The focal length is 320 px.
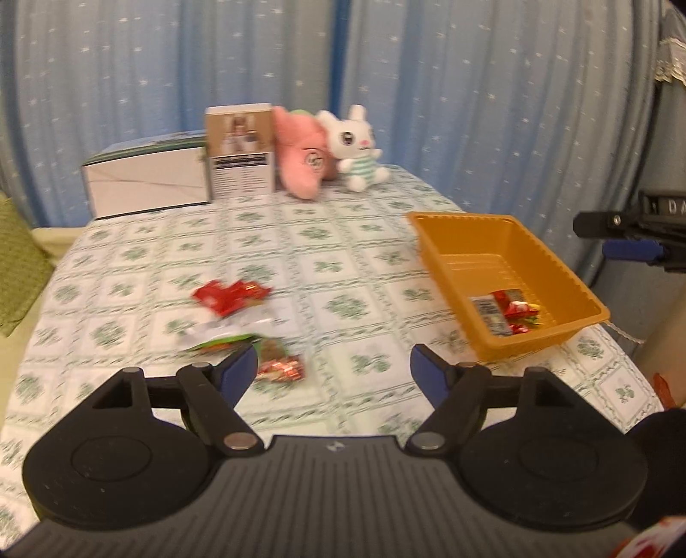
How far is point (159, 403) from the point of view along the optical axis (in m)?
0.083

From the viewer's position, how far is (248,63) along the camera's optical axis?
0.736 metres

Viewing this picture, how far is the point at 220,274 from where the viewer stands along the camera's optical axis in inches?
16.76

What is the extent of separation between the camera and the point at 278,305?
15.20 inches

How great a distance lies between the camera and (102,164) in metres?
0.486

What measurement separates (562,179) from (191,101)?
1307 mm

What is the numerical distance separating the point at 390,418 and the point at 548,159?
111.3 centimetres

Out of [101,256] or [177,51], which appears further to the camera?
[177,51]

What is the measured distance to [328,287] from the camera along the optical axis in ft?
1.376

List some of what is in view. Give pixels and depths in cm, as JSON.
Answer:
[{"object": "green packet", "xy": [223, 342], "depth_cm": 30.8}, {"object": "tall brown box", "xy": [240, 150], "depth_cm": 58.9}, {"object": "table", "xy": [343, 266], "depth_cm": 45.8}, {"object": "red wrapper", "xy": [230, 295], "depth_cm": 36.7}, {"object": "white rabbit toy", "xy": [358, 148], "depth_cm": 63.2}, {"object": "pink plush toy", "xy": [305, 159], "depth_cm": 63.6}]

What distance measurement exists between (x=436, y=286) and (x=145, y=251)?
1.481 ft

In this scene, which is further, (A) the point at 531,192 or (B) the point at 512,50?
(A) the point at 531,192

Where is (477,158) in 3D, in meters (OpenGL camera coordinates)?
(0.460, 0.361, -0.913)

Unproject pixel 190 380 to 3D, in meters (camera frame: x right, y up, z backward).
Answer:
(-0.043, -0.033, -0.085)

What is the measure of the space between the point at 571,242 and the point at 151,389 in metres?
1.370

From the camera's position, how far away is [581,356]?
320 millimetres

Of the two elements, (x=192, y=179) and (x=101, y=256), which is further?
(x=192, y=179)

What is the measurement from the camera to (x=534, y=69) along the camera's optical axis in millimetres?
724
